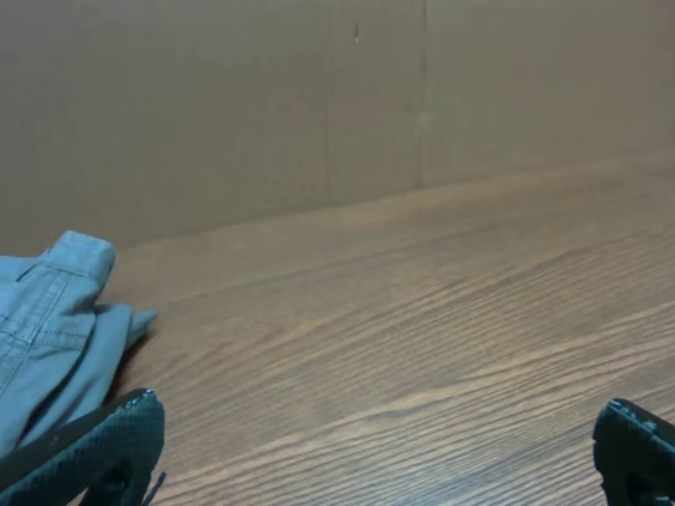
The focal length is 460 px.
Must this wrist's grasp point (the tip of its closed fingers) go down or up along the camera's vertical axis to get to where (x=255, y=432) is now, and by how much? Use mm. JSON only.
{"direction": "down", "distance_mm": 87}

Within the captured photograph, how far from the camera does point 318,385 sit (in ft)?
1.14

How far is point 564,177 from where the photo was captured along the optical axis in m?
0.70

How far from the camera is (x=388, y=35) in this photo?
1.897 feet

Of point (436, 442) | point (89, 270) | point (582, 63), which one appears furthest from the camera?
point (582, 63)

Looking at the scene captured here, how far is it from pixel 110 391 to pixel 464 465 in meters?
0.27

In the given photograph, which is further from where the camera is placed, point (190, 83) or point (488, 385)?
point (190, 83)

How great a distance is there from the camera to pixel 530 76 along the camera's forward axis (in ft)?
2.21

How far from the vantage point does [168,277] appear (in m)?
0.51

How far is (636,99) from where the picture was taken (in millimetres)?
762

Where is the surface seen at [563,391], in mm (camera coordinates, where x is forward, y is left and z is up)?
(318, -165, -102)

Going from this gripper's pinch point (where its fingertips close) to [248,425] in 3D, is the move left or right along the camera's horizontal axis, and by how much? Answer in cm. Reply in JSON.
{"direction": "left", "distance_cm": 6.9}

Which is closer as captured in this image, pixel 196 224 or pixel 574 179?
pixel 196 224

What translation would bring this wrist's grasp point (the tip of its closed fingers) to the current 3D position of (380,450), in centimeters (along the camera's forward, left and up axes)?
(19.6, -1.9, -9.3)

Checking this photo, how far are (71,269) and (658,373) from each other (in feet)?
1.48

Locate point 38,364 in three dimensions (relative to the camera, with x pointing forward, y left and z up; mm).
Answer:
(299, 183, -69)

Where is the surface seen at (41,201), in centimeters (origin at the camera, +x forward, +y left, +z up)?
(53.8, 32.6, 5.7)

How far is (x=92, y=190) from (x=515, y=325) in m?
0.48

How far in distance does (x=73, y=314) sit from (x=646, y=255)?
0.55 metres

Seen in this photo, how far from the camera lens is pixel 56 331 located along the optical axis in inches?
12.47

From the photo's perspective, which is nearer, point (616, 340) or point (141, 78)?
point (616, 340)

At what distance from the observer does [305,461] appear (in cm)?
29.0

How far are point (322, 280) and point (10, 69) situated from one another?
368 mm

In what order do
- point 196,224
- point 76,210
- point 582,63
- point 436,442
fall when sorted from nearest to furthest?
point 436,442 < point 76,210 < point 196,224 < point 582,63

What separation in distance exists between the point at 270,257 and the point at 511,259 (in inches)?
10.64

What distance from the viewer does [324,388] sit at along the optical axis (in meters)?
0.34

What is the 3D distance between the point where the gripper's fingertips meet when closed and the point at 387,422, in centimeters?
23.2
